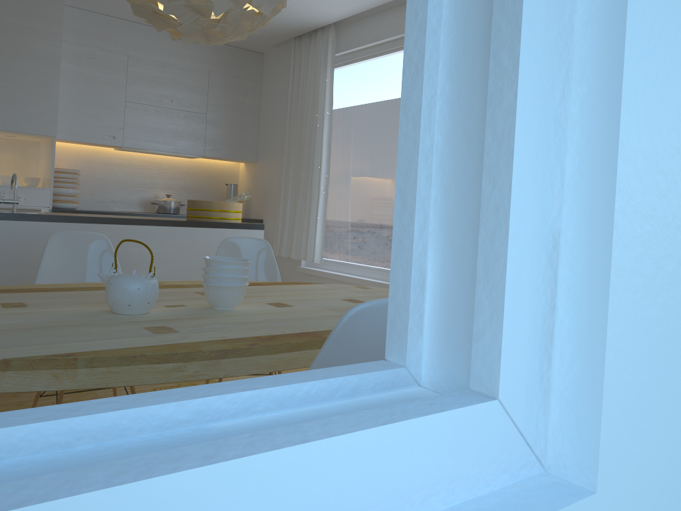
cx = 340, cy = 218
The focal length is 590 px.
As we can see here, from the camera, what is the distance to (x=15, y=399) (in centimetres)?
302

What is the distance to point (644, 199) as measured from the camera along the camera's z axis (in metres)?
0.19

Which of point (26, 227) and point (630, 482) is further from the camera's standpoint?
point (26, 227)

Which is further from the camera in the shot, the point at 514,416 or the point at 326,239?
the point at 326,239

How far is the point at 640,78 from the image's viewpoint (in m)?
0.19

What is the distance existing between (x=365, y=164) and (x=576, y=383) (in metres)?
4.81

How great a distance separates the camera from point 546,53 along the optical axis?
19 cm

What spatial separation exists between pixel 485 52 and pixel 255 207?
6117 mm

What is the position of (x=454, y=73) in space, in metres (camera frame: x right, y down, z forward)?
(0.04, -0.05, 0.21)

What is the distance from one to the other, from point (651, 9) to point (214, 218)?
3.85 metres

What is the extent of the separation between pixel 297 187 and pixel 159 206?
1.46 meters

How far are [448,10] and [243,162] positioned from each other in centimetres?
631

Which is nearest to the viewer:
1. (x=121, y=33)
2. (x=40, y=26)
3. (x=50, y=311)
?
(x=50, y=311)

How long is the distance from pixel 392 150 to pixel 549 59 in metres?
4.55

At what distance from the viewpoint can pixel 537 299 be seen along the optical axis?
0.19 metres

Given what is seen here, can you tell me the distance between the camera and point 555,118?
19 centimetres

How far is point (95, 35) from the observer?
17.1ft

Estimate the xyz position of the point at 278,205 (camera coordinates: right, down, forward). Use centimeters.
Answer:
(-62, -13, 587)

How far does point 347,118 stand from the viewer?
519 cm

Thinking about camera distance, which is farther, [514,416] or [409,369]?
[409,369]

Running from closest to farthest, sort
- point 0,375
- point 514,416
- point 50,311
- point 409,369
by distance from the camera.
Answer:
point 514,416 < point 409,369 < point 0,375 < point 50,311

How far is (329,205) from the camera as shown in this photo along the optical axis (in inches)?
210

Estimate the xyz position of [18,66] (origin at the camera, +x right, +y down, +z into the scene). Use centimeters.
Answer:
(-256, -121, 468)
